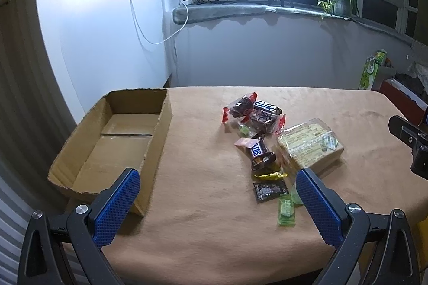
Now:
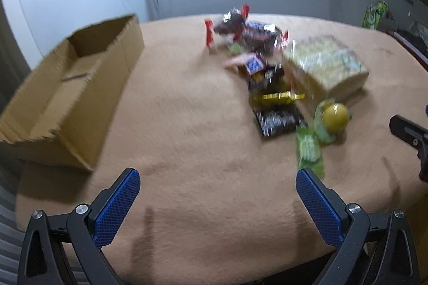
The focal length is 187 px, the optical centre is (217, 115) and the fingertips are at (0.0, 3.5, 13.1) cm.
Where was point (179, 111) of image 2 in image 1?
[205, 179]
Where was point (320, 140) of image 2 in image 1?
[294, 203]
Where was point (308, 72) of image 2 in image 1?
[292, 157]
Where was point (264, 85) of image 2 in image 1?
[261, 166]
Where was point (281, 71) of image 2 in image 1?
[274, 156]
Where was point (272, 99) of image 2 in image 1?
[266, 177]
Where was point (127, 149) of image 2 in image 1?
[170, 203]
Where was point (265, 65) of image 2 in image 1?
[263, 151]
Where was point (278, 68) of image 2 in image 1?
[272, 155]
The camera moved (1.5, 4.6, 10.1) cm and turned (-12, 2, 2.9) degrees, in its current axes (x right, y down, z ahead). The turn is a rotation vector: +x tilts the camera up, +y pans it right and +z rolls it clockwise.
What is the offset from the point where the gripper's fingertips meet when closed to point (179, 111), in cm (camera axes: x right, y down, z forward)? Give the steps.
In image 1: (205, 179)
Lens distortion: too large to triangulate
Depth: about 18.9 cm
Right of the camera = (x - centre x) * depth / focal length = (179 - 217) * 18.9 / 187 = -3.8 cm
Down from the camera = (y - centre y) * depth / focal length = (111 - 115) * 18.9 / 187 = -0.4 cm
From the fingertips = (right, down, depth) - fingertips = (-3.8, -0.4, 18.9) - (0.0, 3.5, 13.1) = (-3.8, -3.9, 5.8) cm
Between the fingers? no
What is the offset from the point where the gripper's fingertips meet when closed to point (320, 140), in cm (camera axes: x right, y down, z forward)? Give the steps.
In image 1: (294, 203)
Lens distortion: too large to triangulate
Depth: about 15.2 cm
Right of the camera: about 9.4 cm
Down from the camera: about 2.3 cm
From the fingertips = (right, down, depth) - fingertips = (9.4, 2.3, 15.2) - (0.0, 3.5, 13.1) = (9.4, -1.2, 2.1) cm
Between the fingers? no
